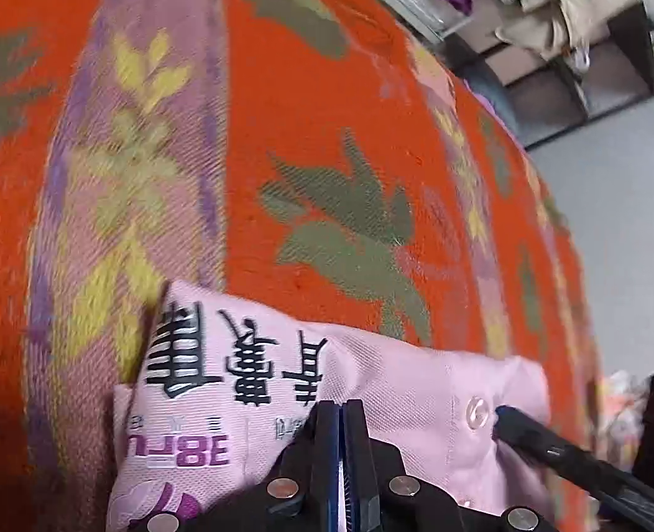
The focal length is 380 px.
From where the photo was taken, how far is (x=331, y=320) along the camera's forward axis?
138mm

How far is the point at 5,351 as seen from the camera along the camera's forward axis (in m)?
0.063

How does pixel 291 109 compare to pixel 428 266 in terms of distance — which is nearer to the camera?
pixel 291 109

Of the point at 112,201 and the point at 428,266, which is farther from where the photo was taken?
the point at 428,266

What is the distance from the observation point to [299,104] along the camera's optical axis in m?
0.168

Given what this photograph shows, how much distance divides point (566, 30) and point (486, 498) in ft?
3.206

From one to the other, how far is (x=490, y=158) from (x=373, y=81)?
17.8 cm

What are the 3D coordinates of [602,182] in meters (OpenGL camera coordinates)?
(0.945, 0.319, -1.057)

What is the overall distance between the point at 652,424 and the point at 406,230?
0.226 m

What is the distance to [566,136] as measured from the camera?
46.52 inches

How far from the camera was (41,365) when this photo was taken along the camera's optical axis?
0.225ft

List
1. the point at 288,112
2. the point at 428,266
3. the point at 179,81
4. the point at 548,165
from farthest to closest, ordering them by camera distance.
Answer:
the point at 548,165
the point at 428,266
the point at 288,112
the point at 179,81

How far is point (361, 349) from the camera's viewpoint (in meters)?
0.127

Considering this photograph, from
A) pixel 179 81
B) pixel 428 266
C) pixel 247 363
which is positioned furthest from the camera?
pixel 428 266

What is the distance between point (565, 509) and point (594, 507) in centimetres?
11.7

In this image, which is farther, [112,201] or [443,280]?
[443,280]

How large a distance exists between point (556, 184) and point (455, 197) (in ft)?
4.021

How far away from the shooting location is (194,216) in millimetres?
112

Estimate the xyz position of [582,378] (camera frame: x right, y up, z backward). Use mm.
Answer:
(337, -139, -407)

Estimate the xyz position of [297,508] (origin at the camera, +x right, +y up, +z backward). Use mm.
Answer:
(-6, -48, -66)

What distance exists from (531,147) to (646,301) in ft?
2.342

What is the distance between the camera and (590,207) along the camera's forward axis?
1.084 m

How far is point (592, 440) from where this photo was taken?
365 millimetres
